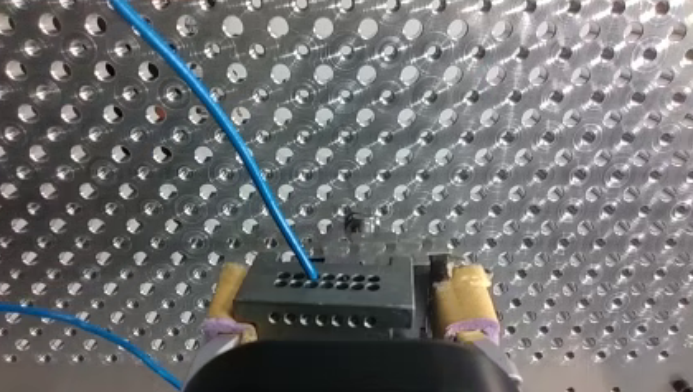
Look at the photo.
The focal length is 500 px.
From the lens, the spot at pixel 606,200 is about 266 mm away.
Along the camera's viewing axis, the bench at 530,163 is 256 mm out.
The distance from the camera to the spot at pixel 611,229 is 274 mm.
